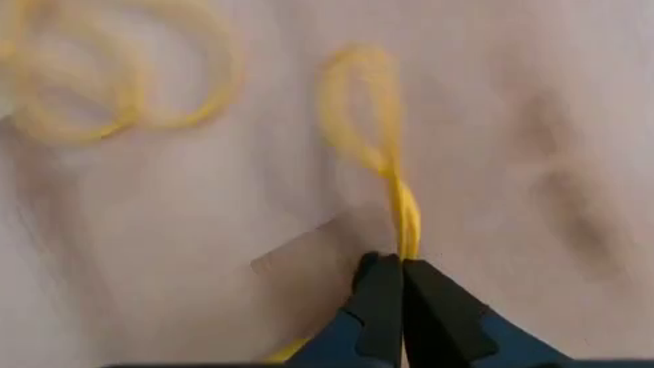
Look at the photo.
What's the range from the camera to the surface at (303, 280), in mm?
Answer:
111
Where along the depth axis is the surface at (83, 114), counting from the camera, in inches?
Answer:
4.5
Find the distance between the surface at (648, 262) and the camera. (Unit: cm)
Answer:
10.3
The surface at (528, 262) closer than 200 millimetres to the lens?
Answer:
yep
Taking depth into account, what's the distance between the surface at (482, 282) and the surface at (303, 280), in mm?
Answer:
46
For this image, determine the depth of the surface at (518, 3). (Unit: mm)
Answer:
103
